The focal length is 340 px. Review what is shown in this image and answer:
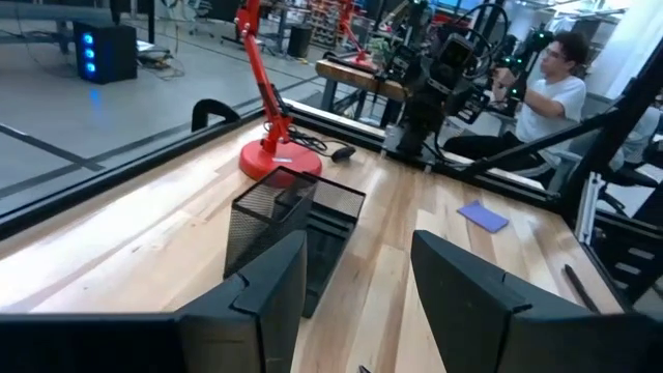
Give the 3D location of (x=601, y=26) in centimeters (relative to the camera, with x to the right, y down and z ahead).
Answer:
(313.9, -190.7, 389.1)

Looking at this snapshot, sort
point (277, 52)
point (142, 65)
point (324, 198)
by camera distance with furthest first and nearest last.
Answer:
point (277, 52), point (142, 65), point (324, 198)

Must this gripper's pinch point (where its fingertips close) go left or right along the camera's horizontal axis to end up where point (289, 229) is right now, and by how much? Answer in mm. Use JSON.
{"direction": "left", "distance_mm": 56}

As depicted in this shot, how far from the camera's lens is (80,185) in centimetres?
41.0

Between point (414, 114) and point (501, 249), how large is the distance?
0.335 meters

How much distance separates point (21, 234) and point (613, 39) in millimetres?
5307

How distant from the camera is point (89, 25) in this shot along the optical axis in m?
2.755

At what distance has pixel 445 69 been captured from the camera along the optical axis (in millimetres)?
593

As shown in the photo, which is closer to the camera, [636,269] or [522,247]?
[522,247]

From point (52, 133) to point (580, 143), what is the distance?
2.709 meters

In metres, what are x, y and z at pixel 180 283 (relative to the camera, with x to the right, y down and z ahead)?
(-0.157, 0.097, 0.343)

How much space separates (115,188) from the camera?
44.8 centimetres

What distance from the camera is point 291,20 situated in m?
5.301

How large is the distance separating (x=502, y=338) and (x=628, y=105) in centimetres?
78.2

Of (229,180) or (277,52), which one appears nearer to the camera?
(229,180)

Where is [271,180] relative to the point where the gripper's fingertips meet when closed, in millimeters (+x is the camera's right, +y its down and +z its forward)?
(-81, -29, 275)

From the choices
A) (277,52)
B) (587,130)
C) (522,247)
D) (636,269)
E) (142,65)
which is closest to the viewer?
(522,247)

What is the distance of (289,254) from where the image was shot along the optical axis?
8.5cm

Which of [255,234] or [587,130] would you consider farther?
[587,130]

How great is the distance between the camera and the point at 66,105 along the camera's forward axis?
8.118 ft

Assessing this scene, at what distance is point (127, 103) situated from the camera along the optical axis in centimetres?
277.0

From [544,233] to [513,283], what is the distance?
0.677 m

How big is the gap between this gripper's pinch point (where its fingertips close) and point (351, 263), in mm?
333

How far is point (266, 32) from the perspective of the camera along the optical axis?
5.291 metres

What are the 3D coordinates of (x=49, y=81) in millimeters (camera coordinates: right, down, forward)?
(-2369, -898, 2764)

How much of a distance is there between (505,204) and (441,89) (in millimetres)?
290

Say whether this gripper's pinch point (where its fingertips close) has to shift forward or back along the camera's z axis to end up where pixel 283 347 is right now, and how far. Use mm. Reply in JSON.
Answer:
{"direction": "back", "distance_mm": 33}
